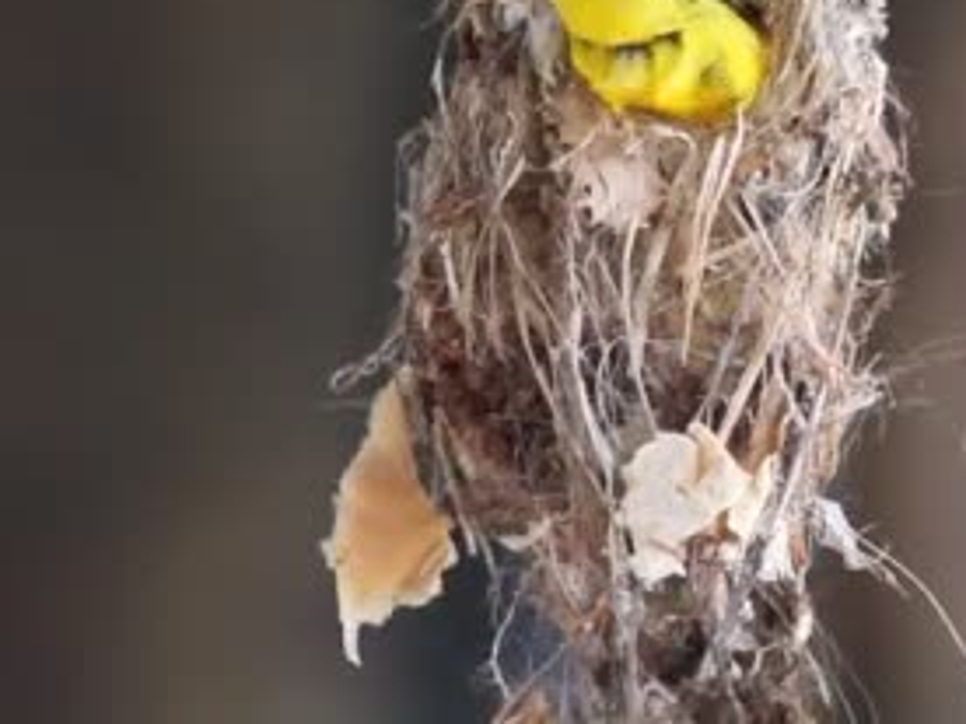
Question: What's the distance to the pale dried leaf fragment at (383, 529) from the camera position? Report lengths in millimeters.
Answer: 426 mm.

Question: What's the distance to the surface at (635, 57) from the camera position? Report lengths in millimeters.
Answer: 395 mm.

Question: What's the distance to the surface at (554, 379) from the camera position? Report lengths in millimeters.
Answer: 407 mm.

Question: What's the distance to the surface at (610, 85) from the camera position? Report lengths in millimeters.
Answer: 397 mm.

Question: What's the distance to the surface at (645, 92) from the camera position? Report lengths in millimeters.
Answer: 396 mm.

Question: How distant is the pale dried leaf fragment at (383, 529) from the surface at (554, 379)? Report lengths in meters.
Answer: 0.040 m.

